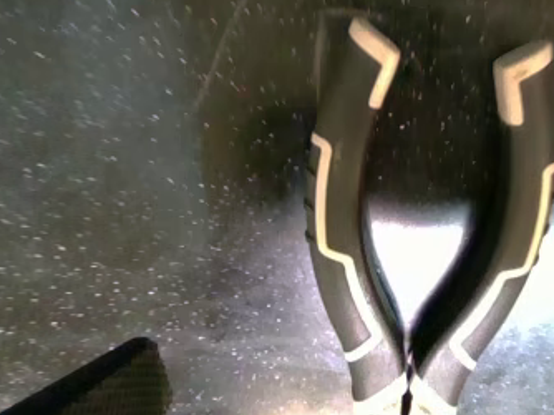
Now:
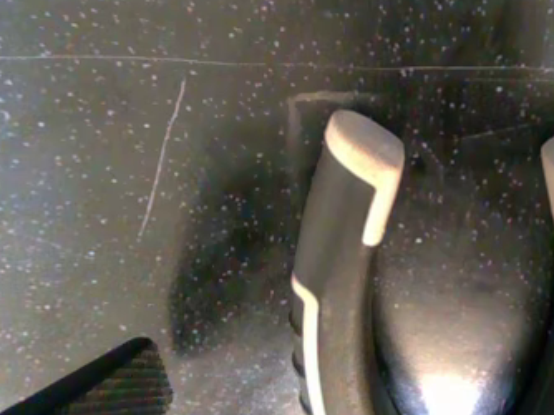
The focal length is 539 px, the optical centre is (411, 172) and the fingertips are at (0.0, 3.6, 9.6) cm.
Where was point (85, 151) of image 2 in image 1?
[164, 36]
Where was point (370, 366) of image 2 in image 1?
[361, 210]
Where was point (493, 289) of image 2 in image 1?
[452, 171]
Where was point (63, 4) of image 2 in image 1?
out of view
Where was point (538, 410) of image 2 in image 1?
[477, 259]
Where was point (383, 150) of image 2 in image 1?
[388, 43]
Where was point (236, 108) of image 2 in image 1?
[281, 14]
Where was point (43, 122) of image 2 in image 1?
[137, 10]
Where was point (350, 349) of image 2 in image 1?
[352, 187]
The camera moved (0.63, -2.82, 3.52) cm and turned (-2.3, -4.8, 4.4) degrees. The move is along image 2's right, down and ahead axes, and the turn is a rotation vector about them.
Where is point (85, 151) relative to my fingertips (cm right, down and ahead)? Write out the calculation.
In image 1: (164, 36)
Lens distortion: small
Corrected for the turn = (164, 36) rotated by (2.3, 4.8, -4.4) degrees = (204, 35)
Disparity in x = 204 - 85 = 119 px
Pixels from centre = 204 - 411 = -207 px
Depth = (focal length * move right - pixels from centre * move ahead) / disparity = (539 * 0.63 - (-207) * 3.52) / 119 = (339.57 - (-728.64)) / 119 = 1068.21 / 119 = 9.0 cm
Right of the camera = (x - centre x) * depth / focal length = (85 - 411) * 9.0 / 539 = -5.4 cm
Down from the camera = (y - centre y) * depth / focal length = (151 - 172) * 9.0 / 539 = -0.4 cm
Offset = (right, down, depth) - fingertips = (-5.4, -0.4, 9.0) - (0.0, 3.6, 9.6) = (-5.4, -4.0, -0.6) cm
Would the fingertips close on that exact spot? no
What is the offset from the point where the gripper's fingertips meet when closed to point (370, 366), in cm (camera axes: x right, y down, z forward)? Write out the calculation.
In image 1: (361, 210)
Lens distortion: small
Corrected for the turn = (361, 210) rotated by (2.3, 4.8, -4.4) degrees = (409, 190)
Disparity in y = 190 - 366 = -176 px
Pixels from centre = 190 - 172 = 18 px
Depth = (focal length * move down - pixels from centre * move ahead) / disparity = (539 * (-2.82) - 18 * 3.52) / (-176) = (-1519.98 - 63.36) / (-176) = -1583.34 / (-176) = 9.0 cm
Right of the camera = (x - centre x) * depth / focal length = (370 - 411) * 9.0 / 539 = -0.7 cm
Down from the camera = (y - centre y) * depth / focal length = (366 - 172) * 9.0 / 539 = 3.2 cm
Offset = (right, down, depth) - fingertips = (-0.7, 3.2, 9.0) - (0.0, 3.6, 9.6) = (-0.7, -0.4, -0.6) cm
Would the fingertips close on that exact spot? yes
